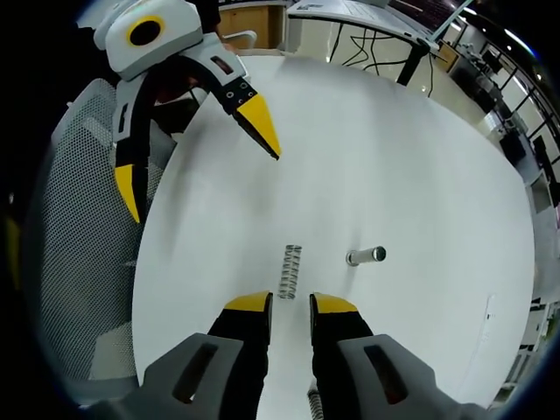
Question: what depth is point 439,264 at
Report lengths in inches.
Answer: 6.9 inches.

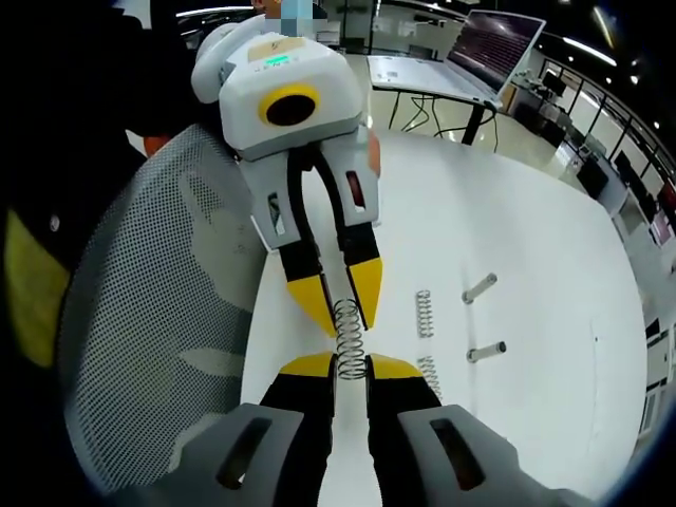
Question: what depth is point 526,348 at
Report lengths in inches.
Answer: 8.2 inches.

